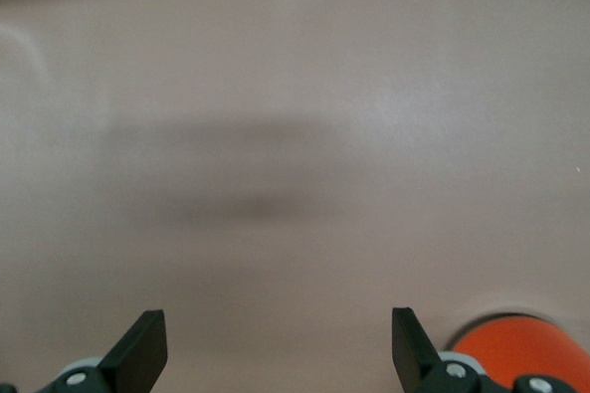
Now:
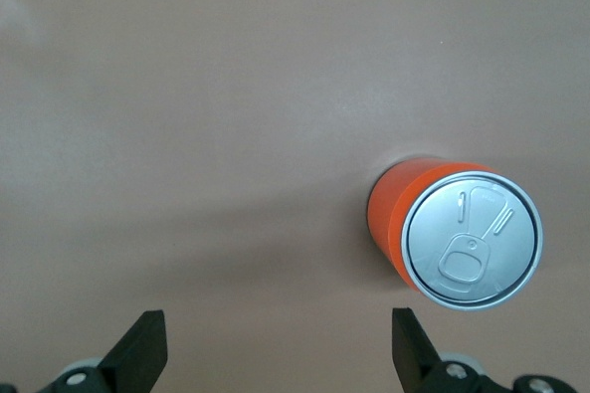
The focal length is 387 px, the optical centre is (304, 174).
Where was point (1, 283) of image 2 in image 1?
out of view
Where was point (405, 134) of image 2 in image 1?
[506, 280]
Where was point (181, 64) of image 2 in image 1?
[227, 151]
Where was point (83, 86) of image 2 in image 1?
[100, 161]
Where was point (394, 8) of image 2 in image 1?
[521, 115]
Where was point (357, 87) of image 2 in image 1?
[454, 212]
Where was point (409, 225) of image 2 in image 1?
out of view
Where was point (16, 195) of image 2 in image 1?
[8, 281]
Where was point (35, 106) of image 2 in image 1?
[39, 178]
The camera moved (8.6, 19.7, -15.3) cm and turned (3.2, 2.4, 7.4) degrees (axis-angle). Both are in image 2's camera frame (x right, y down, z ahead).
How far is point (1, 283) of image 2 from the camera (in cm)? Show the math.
Same point in image 1: out of view, so can't triangulate
Depth by eye: about 67.3 cm
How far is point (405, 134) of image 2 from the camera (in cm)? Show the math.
Same point in image 1: (506, 280)
Lens distortion: small
With the camera's turn undone = (506, 280) rotated by (-3.2, -2.4, -7.4) degrees = (502, 275)
Shift in y = 275 - 134 = 141 px
Pixels from centre = 275 - 174 = 101 px
Depth = (focal length * move down - pixels from centre * move ahead) / shift = (387 * 19.7 - 101 * (-15.3)) / 141 = (7623.9 - (-1545.3)) / 141 = 9169.2 / 141 = 65.0 cm
